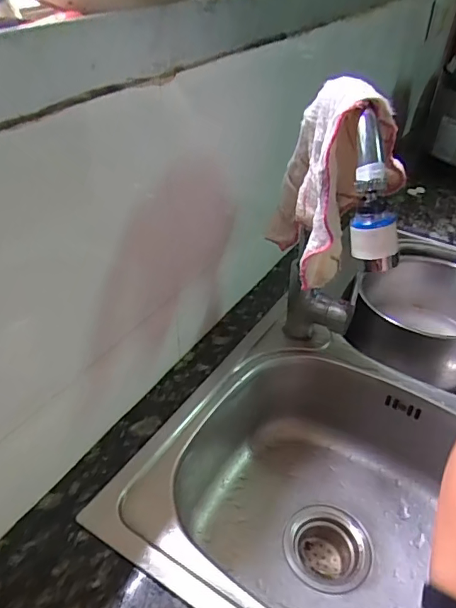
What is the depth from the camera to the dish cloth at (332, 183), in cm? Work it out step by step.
Edges: (389, 101), (277, 246)
Real size across the view ≈ 19.6 cm
Size in pixels = √((389 - 277)² + (246 - 101)²) = 183 px
Focal length ≈ 490 px
Depth = focal length · real size / size in pixels = 490 · 19.6 / 183 = 52.5 cm
